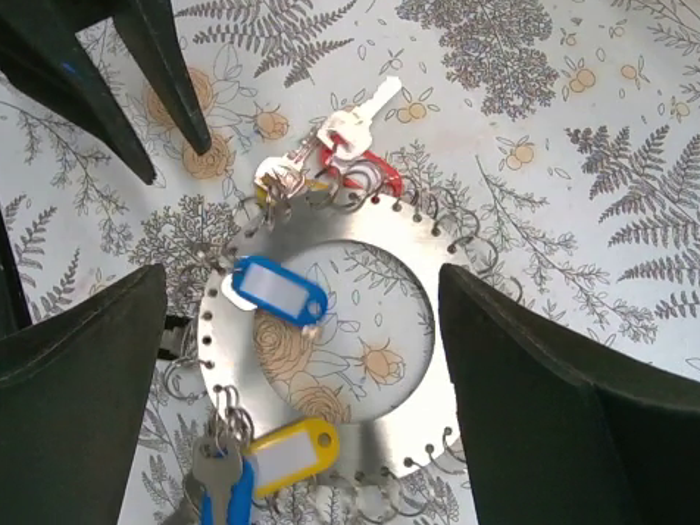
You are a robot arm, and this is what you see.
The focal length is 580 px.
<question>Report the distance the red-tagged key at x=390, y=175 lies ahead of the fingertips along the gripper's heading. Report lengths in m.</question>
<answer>roughly 0.127 meters</answer>
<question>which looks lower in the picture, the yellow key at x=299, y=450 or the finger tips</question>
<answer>the yellow key at x=299, y=450</answer>
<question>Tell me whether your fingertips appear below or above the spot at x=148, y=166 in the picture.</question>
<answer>below</answer>
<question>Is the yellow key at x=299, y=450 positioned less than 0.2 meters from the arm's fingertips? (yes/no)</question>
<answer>yes</answer>
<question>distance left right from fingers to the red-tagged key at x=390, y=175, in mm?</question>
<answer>46 millimeters right</answer>
